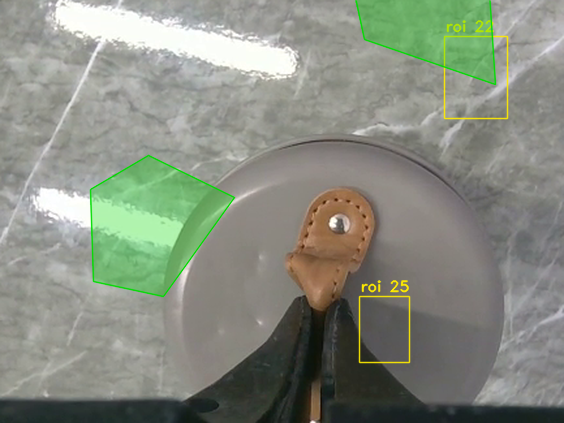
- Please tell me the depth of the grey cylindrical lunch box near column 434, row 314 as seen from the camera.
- roughly 14.9 centimeters
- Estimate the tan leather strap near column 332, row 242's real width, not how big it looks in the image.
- roughly 1.9 centimeters
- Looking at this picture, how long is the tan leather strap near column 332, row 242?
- roughly 3.2 centimeters
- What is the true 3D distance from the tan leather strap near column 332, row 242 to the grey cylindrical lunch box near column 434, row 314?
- roughly 3.7 centimeters
